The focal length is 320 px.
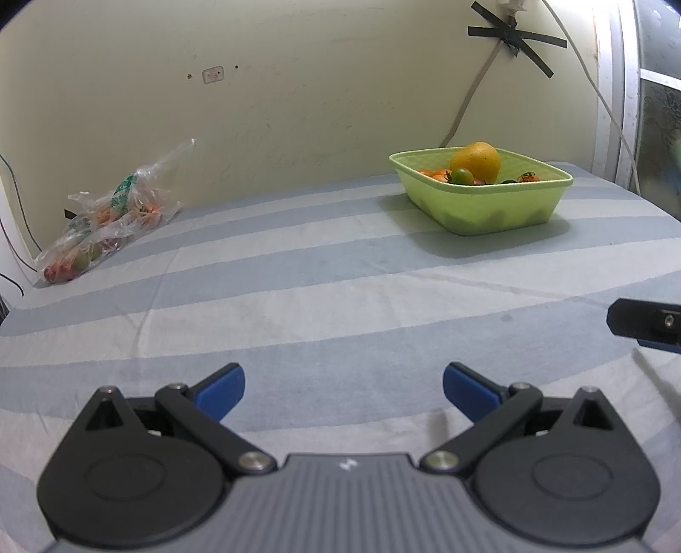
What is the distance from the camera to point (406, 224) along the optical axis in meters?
0.315

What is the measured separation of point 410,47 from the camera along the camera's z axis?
380mm

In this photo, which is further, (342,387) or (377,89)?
(377,89)

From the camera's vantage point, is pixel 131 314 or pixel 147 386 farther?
pixel 131 314

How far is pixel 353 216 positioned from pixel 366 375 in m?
0.217

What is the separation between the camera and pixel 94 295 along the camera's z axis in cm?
29.0

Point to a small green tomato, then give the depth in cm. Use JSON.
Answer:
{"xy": [462, 176], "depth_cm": 28.1}

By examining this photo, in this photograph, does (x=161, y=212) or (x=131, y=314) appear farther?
(x=161, y=212)

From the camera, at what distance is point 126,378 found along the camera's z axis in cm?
18.6

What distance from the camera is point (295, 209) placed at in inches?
15.59

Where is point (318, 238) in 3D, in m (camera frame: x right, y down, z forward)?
(-0.029, -0.054, 0.314)

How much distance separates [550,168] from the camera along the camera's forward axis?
0.289 metres

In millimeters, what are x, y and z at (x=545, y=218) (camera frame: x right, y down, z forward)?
(212, -79, 285)

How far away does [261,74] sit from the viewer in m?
0.383

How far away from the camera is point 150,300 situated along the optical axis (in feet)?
0.861

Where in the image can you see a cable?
[471, 93]

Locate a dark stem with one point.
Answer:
(528,176)

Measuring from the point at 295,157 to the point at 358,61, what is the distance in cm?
18.7

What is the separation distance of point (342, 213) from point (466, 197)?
156 mm
